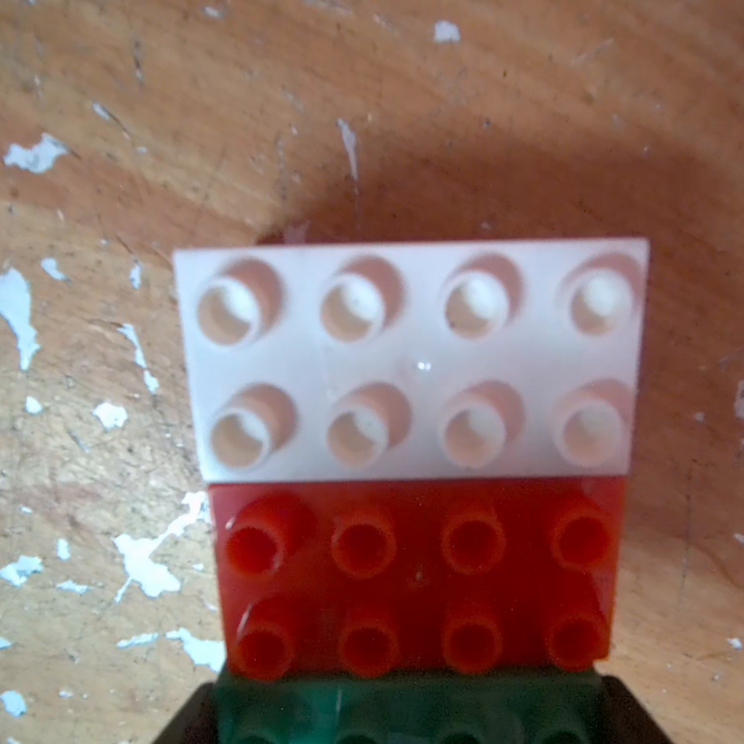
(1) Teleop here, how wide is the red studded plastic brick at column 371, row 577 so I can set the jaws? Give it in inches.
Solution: 1.2
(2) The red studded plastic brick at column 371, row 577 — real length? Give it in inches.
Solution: 2.4
